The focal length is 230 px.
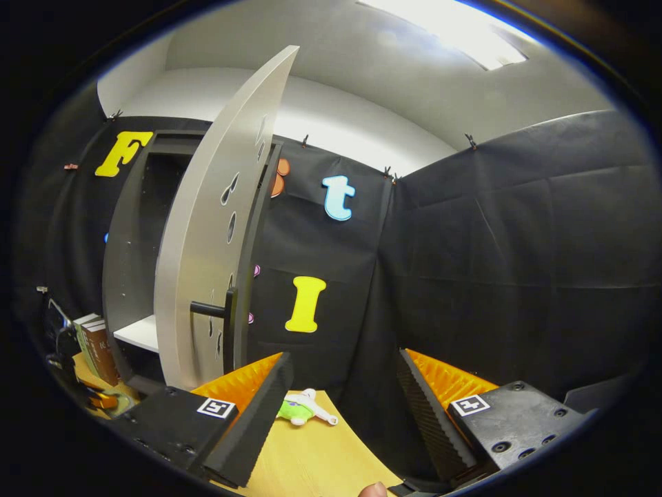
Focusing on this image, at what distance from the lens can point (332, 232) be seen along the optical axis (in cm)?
115.2

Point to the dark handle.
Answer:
[229, 324]

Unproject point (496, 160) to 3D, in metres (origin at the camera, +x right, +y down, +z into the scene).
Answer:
(0.690, -0.430, 0.672)

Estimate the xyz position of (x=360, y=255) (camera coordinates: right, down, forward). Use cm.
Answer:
(16.3, 4.1, 122.6)

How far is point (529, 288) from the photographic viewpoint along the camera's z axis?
1.622 ft

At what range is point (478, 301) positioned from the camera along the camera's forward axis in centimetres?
66.2

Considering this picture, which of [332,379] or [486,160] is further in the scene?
[332,379]

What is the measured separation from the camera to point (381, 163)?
145.9 cm

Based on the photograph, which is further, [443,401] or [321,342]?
[321,342]

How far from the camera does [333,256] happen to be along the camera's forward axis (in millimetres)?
1143

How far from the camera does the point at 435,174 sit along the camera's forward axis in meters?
1.022

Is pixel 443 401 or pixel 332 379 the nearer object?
pixel 443 401

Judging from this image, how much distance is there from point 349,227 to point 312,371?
0.934m

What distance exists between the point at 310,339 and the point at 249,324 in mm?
335

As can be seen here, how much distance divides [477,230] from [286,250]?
2.756 ft

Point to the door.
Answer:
(209, 261)

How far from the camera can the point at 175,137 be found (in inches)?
14.27

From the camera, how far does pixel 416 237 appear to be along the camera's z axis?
3.442ft

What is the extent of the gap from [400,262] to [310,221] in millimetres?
518
